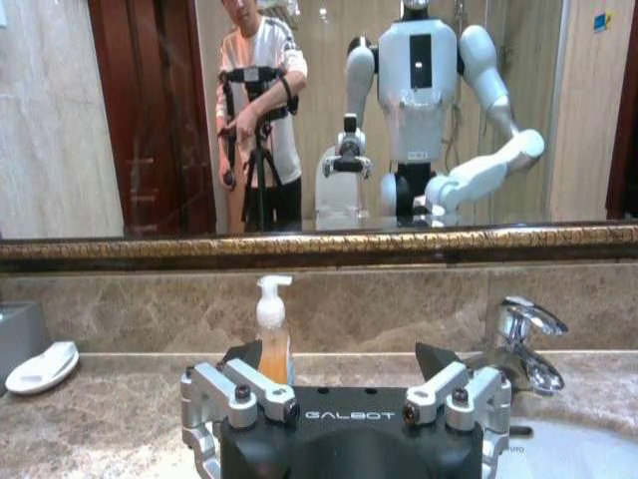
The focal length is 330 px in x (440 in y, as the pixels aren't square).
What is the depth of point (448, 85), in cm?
104.7
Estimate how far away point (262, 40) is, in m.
1.429
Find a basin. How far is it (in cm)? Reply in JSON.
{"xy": [561, 451], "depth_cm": 39.9}
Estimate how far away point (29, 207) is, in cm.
79.8
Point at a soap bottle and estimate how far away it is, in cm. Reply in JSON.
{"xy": [275, 364], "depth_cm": 42.5}
